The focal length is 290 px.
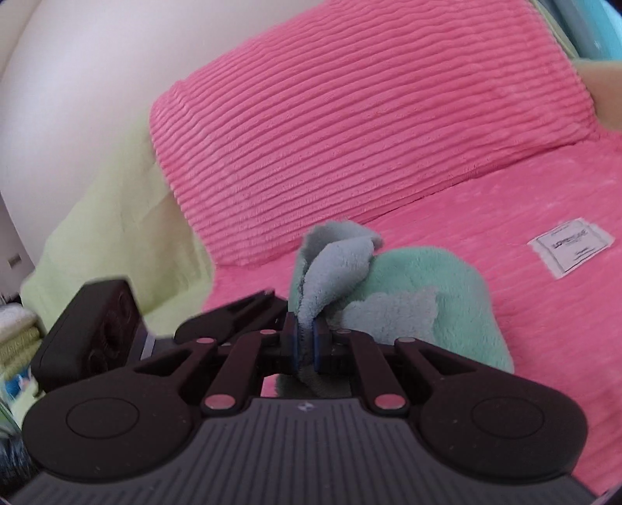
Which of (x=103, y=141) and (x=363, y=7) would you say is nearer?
(x=363, y=7)

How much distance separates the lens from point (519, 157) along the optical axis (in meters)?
0.40

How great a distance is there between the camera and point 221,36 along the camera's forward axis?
1.845 feet

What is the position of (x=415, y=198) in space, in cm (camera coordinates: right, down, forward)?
(18.7, -9.5, 47.6)

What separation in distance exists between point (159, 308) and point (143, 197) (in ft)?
1.11

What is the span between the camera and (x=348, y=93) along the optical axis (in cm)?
43.2

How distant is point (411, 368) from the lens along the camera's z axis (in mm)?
73

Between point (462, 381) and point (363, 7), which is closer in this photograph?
point (462, 381)

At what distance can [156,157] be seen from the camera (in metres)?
0.58

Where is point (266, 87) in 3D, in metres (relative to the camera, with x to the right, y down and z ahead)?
(-0.074, -0.296, 0.457)

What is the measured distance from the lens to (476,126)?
15.67 inches

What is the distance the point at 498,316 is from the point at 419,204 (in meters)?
0.30

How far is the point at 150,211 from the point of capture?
64.8 cm

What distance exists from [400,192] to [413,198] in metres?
0.03

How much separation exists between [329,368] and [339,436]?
48 millimetres

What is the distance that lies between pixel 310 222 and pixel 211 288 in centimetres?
29.8

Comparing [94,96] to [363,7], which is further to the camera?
[94,96]

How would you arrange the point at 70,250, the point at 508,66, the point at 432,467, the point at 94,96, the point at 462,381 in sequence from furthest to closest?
the point at 70,250 → the point at 94,96 → the point at 508,66 → the point at 462,381 → the point at 432,467

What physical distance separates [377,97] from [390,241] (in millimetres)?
242

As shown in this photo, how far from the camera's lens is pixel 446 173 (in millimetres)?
443

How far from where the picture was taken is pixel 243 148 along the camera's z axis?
50.4 centimetres

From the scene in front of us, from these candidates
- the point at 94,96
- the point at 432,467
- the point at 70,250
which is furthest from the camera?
the point at 70,250

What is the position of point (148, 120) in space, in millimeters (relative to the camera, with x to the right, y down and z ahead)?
(-377, -314, 560)
